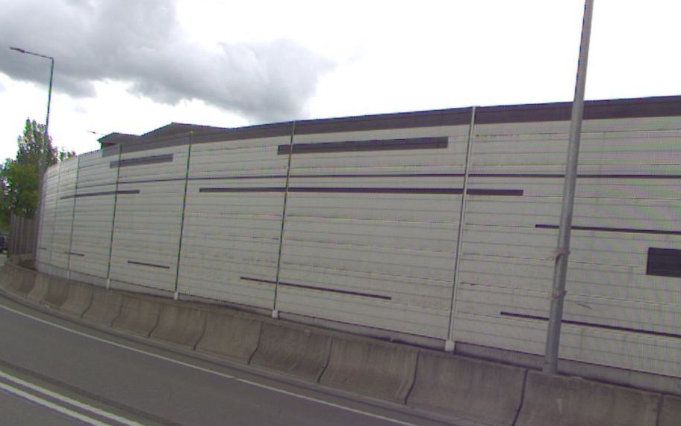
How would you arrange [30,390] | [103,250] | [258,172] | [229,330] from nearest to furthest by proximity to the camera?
1. [30,390]
2. [229,330]
3. [258,172]
4. [103,250]

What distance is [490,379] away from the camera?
34.4 ft

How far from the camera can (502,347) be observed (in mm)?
11990

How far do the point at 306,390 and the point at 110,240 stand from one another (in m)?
14.2

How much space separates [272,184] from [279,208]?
2.02 ft

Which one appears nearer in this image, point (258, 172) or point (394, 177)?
point (394, 177)

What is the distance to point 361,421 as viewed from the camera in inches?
371

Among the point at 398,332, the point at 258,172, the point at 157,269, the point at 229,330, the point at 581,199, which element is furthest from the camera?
the point at 157,269

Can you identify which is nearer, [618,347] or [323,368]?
[618,347]

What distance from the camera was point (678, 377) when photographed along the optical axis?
32.3ft

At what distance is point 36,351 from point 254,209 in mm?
6062

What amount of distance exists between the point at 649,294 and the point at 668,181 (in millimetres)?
1632

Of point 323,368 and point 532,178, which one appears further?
point 323,368

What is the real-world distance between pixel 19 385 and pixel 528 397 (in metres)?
6.37

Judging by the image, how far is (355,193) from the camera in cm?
1509

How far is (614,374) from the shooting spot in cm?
1055

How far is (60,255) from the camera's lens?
3020 cm

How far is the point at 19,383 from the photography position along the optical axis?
952cm

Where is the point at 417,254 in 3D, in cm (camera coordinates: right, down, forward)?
(142, 73, 1363)

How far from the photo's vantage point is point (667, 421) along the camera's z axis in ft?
28.1

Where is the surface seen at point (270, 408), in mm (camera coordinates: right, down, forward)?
(-902, 2448, 9733)

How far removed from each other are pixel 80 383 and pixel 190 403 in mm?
1630

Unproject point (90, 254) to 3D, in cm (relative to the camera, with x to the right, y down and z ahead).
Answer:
(-804, 142, 2626)
